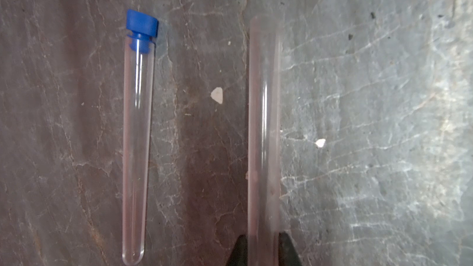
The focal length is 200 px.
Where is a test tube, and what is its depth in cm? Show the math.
Position in the image: (264, 136)
Endpoints: (248, 162), (279, 162)
Span in the image = 279 - 248 = 31 px
Actual span: about 1.8 cm
Distance from the camera = focal length * actual span / span in the image = 200 * 1.8 / 31 = 11.6 cm
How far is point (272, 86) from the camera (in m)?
0.105
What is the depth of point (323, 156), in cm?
10.2
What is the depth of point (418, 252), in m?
0.093
